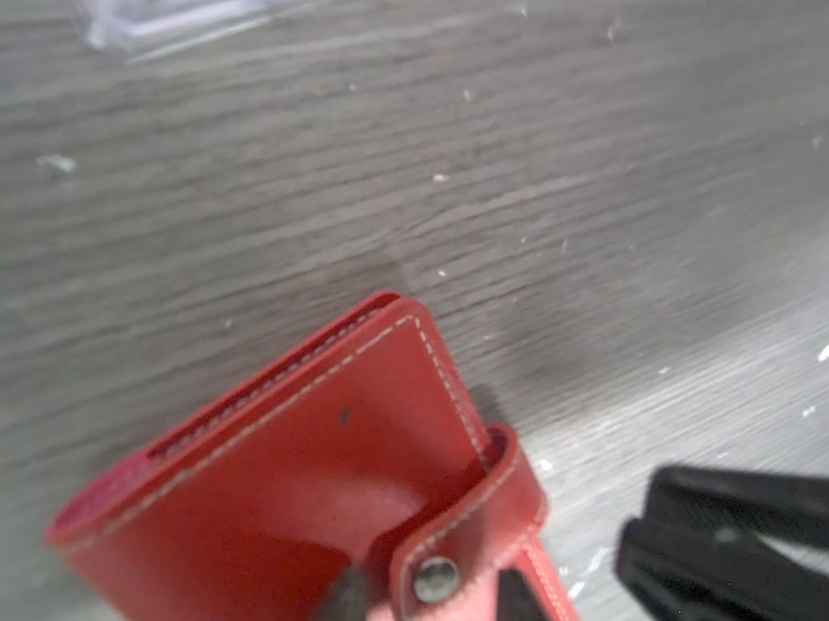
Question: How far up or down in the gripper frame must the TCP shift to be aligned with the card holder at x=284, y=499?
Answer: up 2.3 centimeters

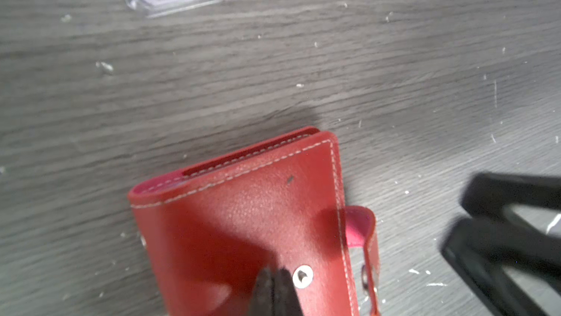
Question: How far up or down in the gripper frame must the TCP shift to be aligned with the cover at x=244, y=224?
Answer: up 3.0 centimeters

